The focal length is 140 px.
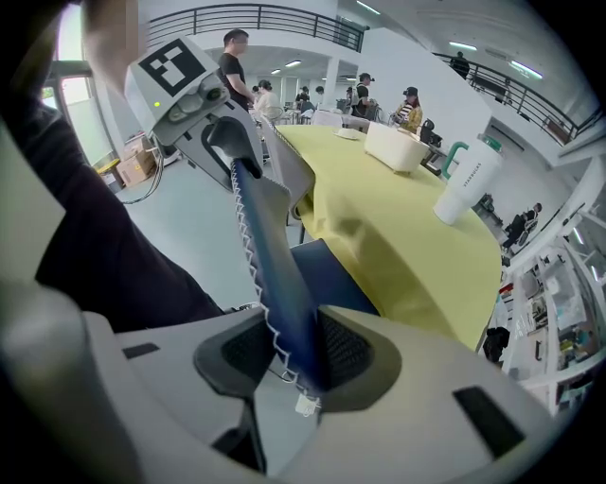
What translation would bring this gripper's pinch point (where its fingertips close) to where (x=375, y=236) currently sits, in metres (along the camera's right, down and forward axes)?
(0.147, -0.051, 0.143)

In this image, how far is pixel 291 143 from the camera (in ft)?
1.576

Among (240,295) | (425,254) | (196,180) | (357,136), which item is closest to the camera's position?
(425,254)

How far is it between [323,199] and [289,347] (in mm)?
350

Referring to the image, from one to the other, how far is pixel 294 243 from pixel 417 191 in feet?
2.913

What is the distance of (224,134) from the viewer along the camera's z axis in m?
0.164

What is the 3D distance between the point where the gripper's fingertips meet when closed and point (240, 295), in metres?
0.954

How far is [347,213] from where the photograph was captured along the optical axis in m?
0.298

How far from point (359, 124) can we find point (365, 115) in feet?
7.776

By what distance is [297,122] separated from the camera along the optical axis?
12.912ft

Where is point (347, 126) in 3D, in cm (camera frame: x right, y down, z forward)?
(58.9, -137.8, 147.5)

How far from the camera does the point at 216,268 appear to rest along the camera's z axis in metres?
0.988

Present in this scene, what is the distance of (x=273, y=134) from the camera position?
40.6cm

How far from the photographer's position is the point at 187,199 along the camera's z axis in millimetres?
1438

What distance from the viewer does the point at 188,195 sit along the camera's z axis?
4.907 ft

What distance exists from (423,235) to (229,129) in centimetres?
39.3

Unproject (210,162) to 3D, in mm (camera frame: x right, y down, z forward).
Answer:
(-108, -88, 142)

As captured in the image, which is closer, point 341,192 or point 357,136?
point 341,192

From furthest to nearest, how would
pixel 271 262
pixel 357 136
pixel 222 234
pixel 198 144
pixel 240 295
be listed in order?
pixel 222 234, pixel 240 295, pixel 357 136, pixel 198 144, pixel 271 262

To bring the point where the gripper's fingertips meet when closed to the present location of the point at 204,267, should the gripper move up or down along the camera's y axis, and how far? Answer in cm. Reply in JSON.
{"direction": "down", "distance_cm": 20.0}

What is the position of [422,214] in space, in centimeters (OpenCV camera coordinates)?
(30.3, -5.4, 28.9)

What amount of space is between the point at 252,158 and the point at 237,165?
2.4 centimetres

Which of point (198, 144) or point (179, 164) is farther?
point (179, 164)

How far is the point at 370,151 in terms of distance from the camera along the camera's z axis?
0.474 meters

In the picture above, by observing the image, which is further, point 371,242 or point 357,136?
point 357,136

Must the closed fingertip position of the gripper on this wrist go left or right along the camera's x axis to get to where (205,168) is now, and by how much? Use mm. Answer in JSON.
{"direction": "left", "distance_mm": 106}

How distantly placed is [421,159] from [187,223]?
5.916 feet
